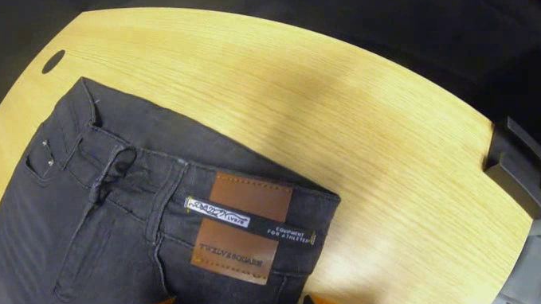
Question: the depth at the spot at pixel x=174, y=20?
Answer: 27 cm.

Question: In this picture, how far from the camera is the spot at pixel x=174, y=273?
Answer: 15 cm.

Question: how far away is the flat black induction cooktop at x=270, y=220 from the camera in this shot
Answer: Not in the image.

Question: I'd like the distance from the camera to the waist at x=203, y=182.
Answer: 17 cm.

